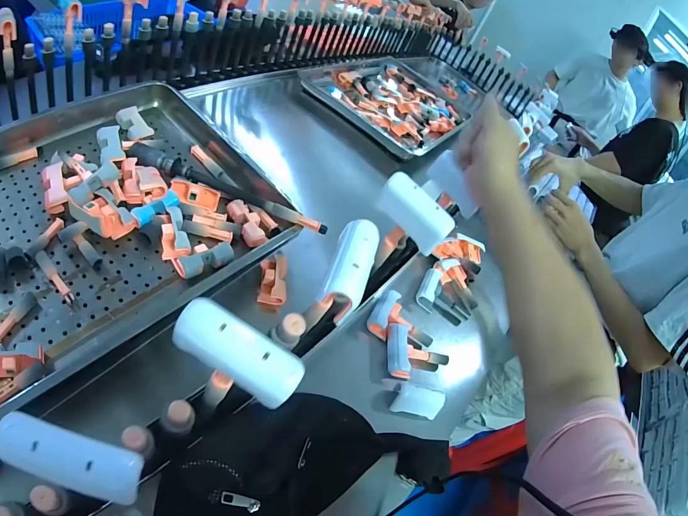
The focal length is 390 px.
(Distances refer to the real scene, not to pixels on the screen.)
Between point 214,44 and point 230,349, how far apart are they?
777 mm

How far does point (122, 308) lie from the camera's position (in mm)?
392

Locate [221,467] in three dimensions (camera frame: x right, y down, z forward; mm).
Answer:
(-111, 207, 326)

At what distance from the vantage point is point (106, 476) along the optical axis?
0.431ft

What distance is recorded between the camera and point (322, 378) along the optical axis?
0.524 m

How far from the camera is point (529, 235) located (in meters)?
0.332

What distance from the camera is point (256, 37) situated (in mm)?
816

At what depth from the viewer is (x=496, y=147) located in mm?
372

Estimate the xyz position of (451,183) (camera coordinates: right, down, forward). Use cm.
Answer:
(13.3, -8.9, 45.2)

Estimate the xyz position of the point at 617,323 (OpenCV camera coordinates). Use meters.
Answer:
(0.528, 0.120, 0.592)

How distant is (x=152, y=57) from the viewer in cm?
66.3

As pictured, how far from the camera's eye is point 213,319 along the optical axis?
204 millimetres

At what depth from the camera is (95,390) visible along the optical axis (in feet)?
1.244
